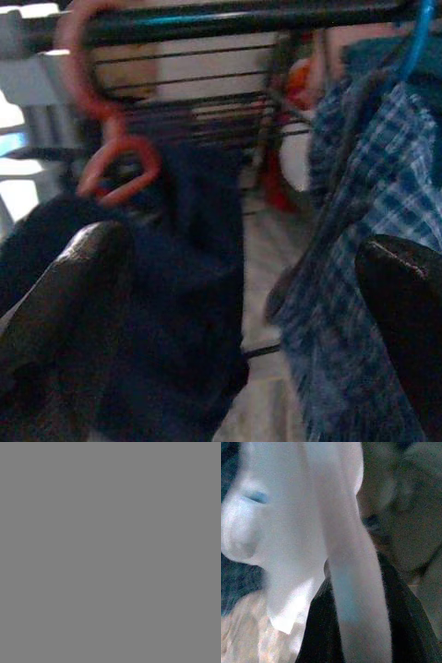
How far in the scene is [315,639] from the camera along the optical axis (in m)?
0.058

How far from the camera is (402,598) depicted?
2.42 inches

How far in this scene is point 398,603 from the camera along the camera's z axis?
61 mm

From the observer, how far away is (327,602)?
0.064 meters

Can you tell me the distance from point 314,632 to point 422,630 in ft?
0.112

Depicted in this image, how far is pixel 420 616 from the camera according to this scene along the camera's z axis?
6.0cm

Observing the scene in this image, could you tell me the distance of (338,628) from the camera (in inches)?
2.30

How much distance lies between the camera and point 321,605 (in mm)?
65

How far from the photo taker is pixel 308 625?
0.202 ft

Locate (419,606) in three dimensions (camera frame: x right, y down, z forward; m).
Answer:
(0.031, 0.019, 0.063)

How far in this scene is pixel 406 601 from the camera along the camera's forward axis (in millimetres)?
61

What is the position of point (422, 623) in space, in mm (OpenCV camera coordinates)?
(29, 23, 58)

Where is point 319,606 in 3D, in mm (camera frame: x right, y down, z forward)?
(-4, 19, 65)
